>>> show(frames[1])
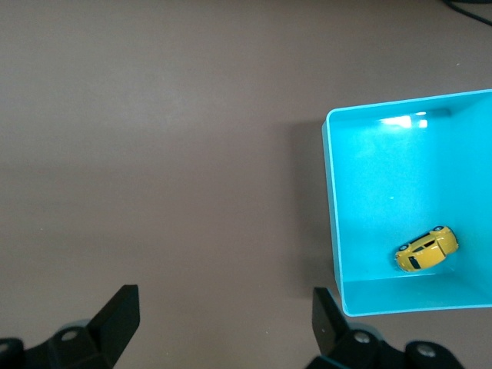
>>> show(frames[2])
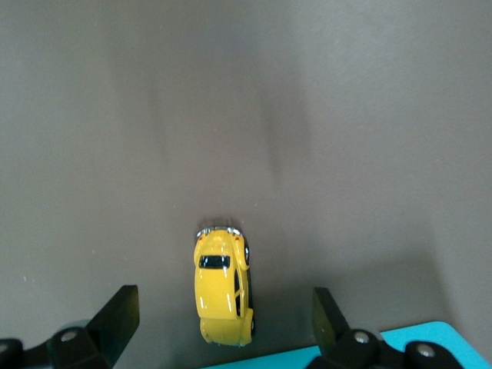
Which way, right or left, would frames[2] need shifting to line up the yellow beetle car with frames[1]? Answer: right
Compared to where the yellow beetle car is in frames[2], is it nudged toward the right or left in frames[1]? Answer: right
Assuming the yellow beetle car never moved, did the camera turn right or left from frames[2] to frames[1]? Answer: left
